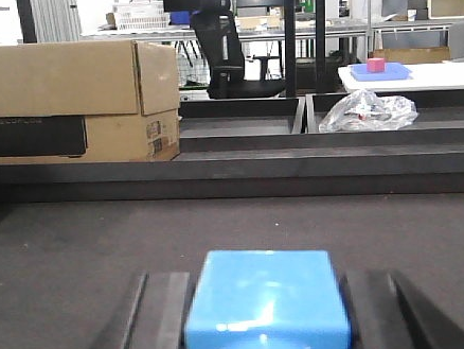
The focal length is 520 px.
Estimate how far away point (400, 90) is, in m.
1.836
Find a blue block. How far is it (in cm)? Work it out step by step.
Pixel: (268, 327)
Endpoints: (186, 345), (349, 345)
Apparent size = 349 - 186 = 163 px
Actual size ≈ 2.7 cm
Distance from the camera = focal length · actual size / apparent size = 520 · 2.7 / 163 = 8.6 cm
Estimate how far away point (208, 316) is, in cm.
9.1
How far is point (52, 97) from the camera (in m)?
0.932
